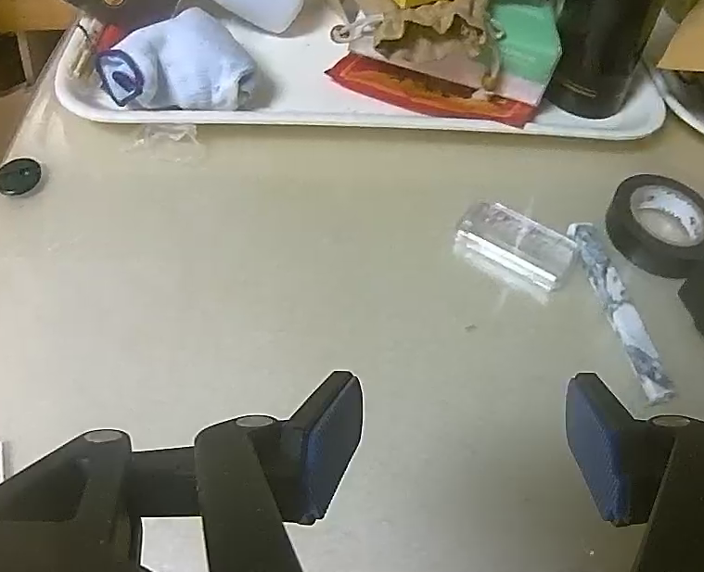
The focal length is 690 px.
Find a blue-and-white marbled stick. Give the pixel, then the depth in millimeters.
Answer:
(625, 311), 340 millimeters

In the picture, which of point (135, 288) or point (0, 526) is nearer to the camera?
point (0, 526)

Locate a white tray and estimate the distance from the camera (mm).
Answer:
(324, 107), 430 mm

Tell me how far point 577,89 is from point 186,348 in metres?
0.31

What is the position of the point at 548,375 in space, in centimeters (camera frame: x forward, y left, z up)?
(32.5, -9.5, -4.5)

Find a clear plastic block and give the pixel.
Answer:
(516, 247)

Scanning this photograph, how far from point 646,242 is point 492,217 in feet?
0.29

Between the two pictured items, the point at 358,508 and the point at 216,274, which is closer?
the point at 358,508

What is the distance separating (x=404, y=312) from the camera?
343 millimetres

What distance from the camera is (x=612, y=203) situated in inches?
15.14

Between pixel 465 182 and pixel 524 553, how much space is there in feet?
0.73

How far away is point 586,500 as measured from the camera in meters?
0.28

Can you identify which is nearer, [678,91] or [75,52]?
[75,52]

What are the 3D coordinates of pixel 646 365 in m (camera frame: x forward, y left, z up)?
(0.320, -0.145, -0.042)

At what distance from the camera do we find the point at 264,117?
0.40m

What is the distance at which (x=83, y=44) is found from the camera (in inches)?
16.98

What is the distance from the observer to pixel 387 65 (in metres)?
0.46

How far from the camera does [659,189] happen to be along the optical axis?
15.52 inches

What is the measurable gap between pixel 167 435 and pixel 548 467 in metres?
0.17

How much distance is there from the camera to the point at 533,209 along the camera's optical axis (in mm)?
394

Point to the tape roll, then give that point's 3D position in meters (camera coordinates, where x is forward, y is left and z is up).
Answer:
(664, 227), at (0.392, -0.191, 0.035)
